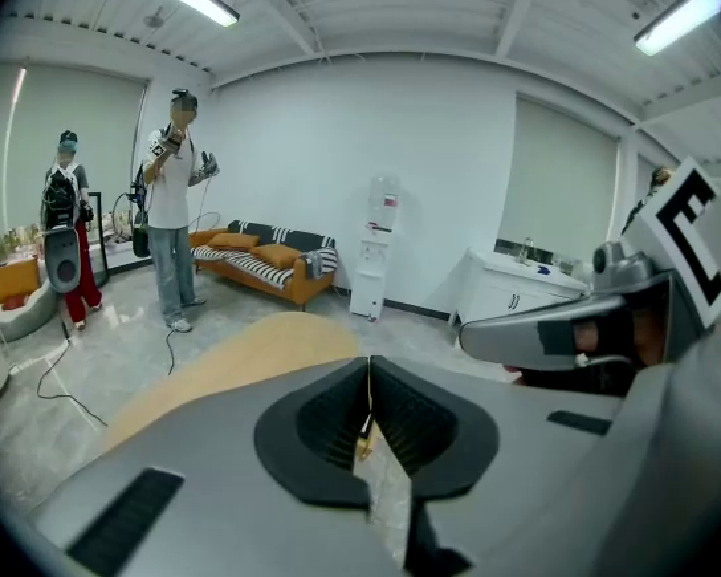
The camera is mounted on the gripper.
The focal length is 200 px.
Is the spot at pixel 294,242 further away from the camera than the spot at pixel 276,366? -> yes
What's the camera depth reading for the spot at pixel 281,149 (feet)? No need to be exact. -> around 6 ft
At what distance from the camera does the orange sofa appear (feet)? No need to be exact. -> around 6 ft
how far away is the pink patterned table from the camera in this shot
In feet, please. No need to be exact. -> I can't spot any pink patterned table.
